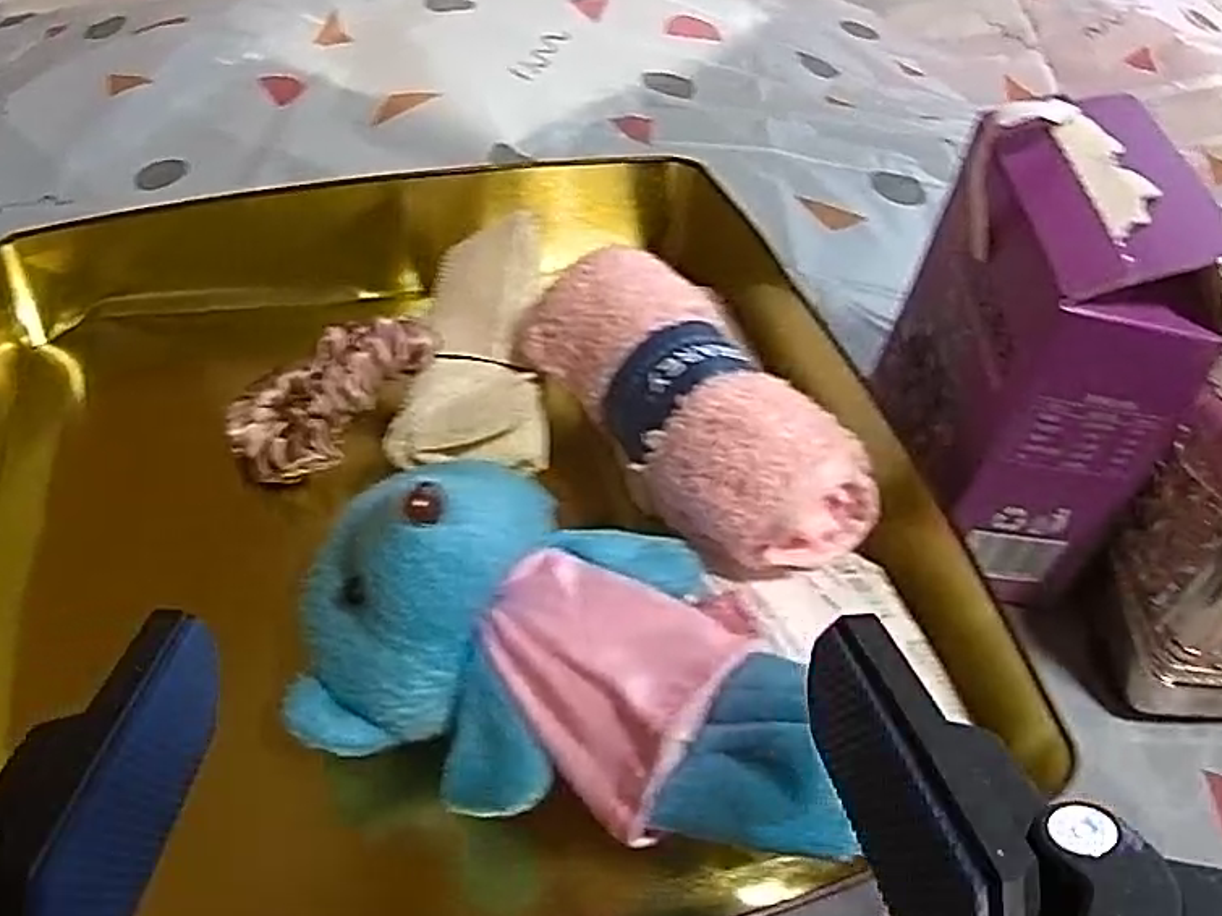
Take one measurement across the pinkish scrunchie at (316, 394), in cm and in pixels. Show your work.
True size ≈ 7.5 cm
Edges: (240, 466), (426, 325)
Size in pixels = √((426 - 240)² + (466 - 325)²) = 233 px
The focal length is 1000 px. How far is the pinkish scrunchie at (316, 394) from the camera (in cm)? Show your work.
Distance from the camera = focal length × true size / size in pixels = 1000 × 7.5 / 233 = 32.2 cm
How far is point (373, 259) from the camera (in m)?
0.39
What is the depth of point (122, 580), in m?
0.29
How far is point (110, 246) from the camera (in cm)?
36.1
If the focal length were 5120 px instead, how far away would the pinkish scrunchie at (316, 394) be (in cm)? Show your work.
Distance from the camera = focal length × true size / size in pixels = 5120 × 7.5 / 233 = 164.8 cm
